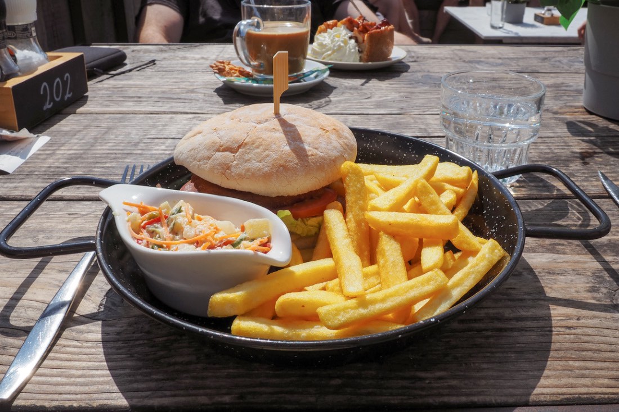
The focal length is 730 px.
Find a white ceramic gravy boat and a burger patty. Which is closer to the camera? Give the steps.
White ceramic gravy boat: at (197, 266), depth ~ 42.1 cm
Burger patty: at (247, 195), depth ~ 51.6 cm
Depths: 42.1 < 51.6
Answer: white ceramic gravy boat
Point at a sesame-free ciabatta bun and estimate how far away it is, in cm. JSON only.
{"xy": [268, 149], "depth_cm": 50.3}
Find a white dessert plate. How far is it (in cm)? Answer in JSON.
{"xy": [268, 87], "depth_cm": 79.7}
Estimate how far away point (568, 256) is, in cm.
50.7
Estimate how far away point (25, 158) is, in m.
0.651
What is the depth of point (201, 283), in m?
0.428
